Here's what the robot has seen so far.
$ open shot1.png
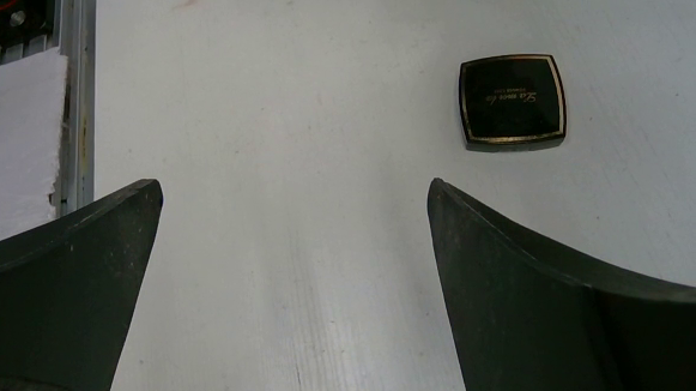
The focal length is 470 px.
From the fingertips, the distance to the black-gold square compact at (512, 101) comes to 22.2 cm.
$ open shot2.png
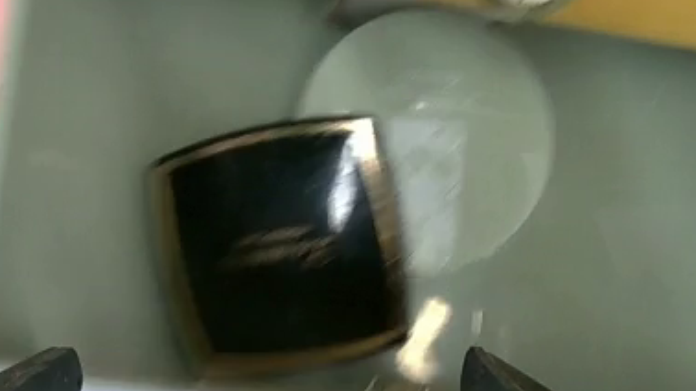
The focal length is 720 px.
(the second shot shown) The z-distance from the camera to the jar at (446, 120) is 21.4 cm.
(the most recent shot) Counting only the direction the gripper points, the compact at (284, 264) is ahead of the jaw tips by 5.2 cm.
